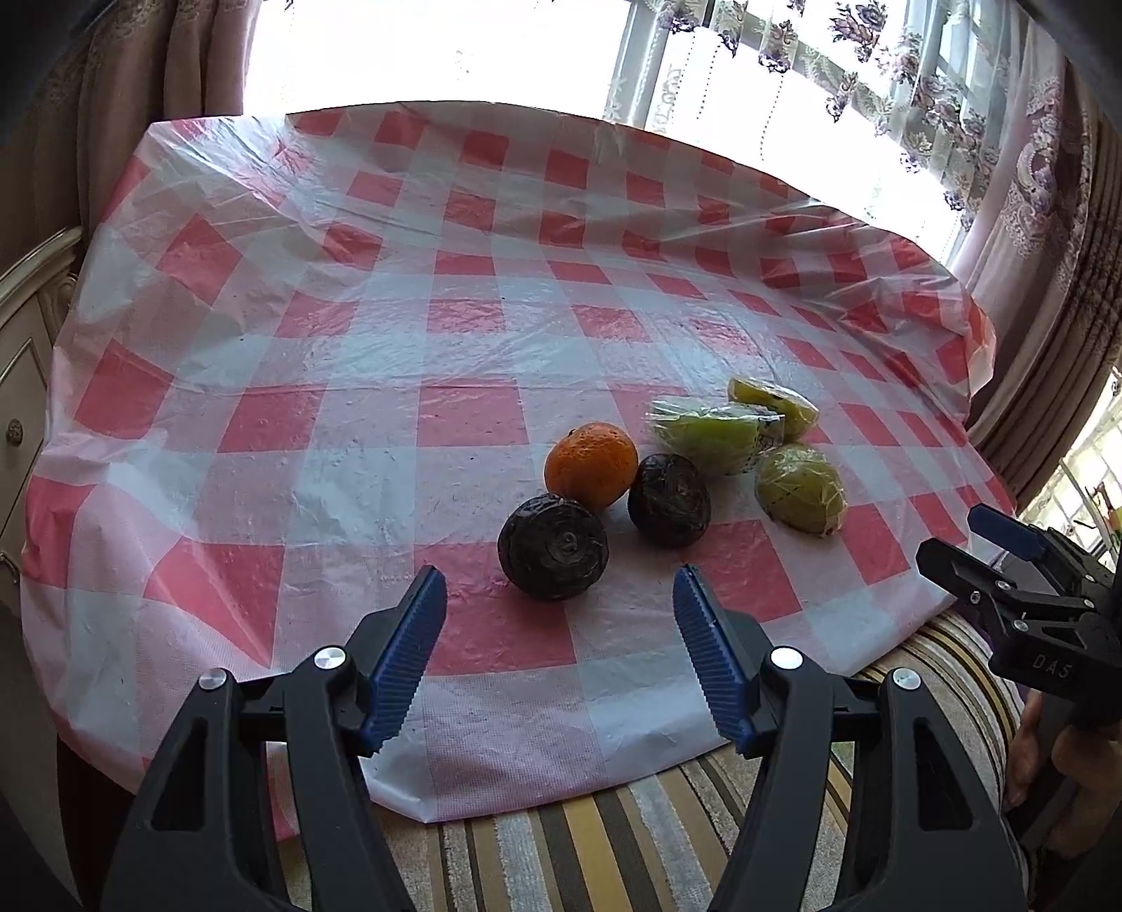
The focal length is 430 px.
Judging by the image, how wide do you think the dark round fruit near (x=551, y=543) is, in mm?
40 mm
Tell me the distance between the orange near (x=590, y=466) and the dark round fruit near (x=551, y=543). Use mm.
35 mm
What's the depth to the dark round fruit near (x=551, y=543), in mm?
153 mm
